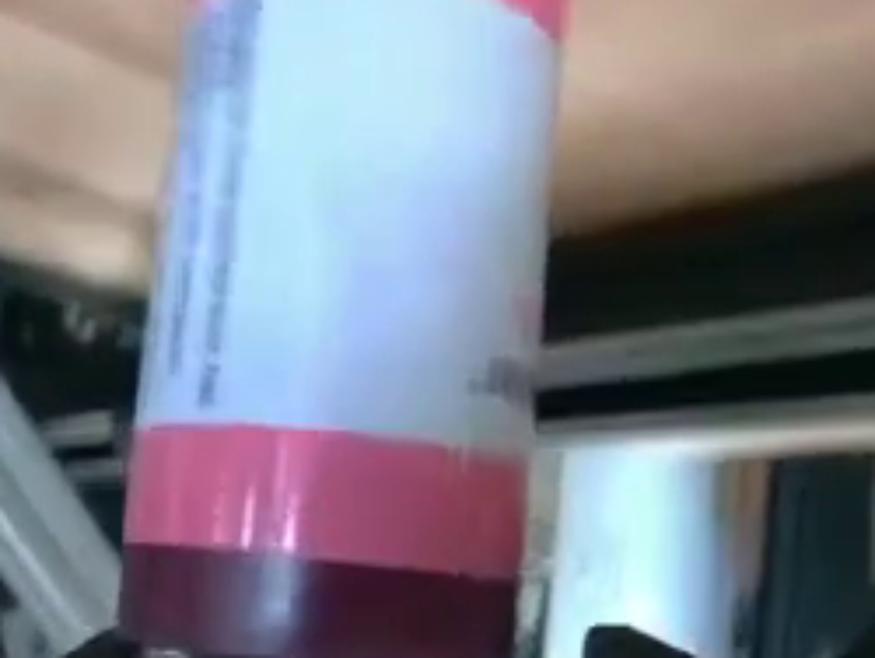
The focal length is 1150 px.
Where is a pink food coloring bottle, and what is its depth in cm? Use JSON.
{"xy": [362, 257], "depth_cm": 8.1}
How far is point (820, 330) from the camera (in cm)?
17.1
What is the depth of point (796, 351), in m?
0.18
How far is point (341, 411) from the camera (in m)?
0.08
